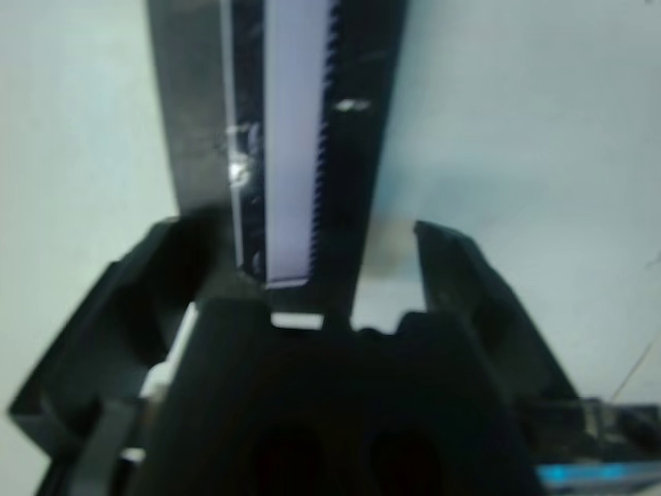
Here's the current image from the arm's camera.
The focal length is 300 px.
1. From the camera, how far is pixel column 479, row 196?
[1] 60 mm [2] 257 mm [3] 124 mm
[3] 124 mm
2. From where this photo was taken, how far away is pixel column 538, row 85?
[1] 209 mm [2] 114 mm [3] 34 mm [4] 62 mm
[2] 114 mm
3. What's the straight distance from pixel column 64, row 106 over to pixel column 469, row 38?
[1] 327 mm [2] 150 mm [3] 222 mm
[2] 150 mm
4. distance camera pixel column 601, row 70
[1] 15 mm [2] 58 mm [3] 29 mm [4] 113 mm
[4] 113 mm
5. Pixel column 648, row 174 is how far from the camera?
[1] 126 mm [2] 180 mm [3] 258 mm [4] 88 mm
[1] 126 mm
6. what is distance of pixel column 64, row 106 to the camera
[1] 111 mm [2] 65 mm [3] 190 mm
[1] 111 mm
